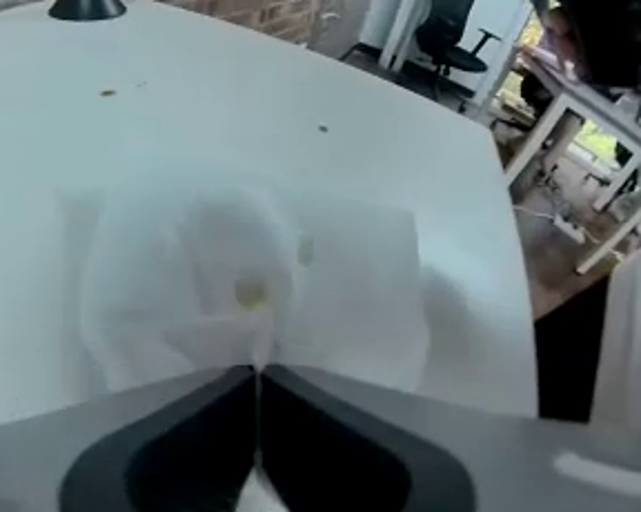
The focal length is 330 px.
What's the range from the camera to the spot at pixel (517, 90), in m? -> It's about 2.543 m away.
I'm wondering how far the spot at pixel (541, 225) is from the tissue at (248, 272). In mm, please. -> roughly 2403 mm
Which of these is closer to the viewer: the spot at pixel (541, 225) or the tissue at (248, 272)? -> The tissue at (248, 272), by the look of it.
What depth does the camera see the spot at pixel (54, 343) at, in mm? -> Its depth is about 95 mm.
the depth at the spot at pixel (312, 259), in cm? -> Looks like 15.5 cm.
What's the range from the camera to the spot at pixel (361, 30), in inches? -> Close to 106.5 in.
